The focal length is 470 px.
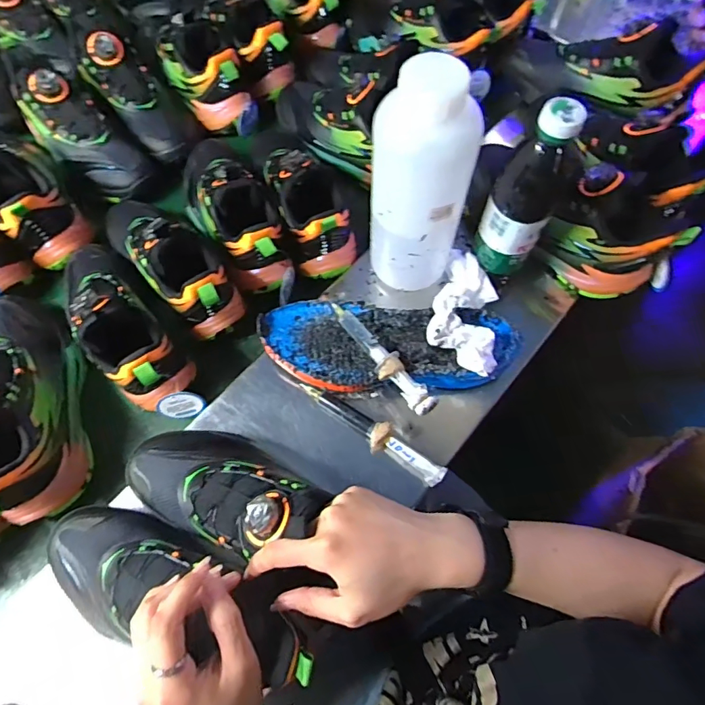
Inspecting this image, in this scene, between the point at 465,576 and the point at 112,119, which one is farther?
the point at 112,119

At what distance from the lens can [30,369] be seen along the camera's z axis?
48.8 centimetres

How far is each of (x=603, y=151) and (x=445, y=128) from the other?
0.919ft

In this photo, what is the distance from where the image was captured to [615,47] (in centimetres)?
59.9

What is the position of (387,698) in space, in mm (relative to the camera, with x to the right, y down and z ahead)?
(33, 325, 439)

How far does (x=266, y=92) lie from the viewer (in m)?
0.707

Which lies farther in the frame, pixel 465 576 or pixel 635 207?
pixel 635 207

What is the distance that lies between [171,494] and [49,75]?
55.7 cm

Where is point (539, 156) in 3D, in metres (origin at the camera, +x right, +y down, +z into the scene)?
(0.163, -0.171, 0.408)

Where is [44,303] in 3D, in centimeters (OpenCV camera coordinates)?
(-37.8, -6.0, 57.6)

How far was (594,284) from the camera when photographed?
54.1 cm

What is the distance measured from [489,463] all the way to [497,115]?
736mm

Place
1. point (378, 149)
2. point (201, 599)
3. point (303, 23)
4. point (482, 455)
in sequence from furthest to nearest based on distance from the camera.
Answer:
1. point (482, 455)
2. point (303, 23)
3. point (378, 149)
4. point (201, 599)

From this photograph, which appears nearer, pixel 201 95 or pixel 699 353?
pixel 201 95

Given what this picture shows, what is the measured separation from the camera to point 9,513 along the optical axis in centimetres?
45.2

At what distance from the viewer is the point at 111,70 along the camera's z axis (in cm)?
64.2

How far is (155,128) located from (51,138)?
0.131 metres

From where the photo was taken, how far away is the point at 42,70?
589 millimetres

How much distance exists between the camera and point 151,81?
2.169 ft

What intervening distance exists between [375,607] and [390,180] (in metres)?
0.342

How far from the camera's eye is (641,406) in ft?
3.041

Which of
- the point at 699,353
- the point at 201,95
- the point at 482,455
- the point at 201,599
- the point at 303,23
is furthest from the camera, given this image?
the point at 482,455

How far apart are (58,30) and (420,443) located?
81.8 centimetres
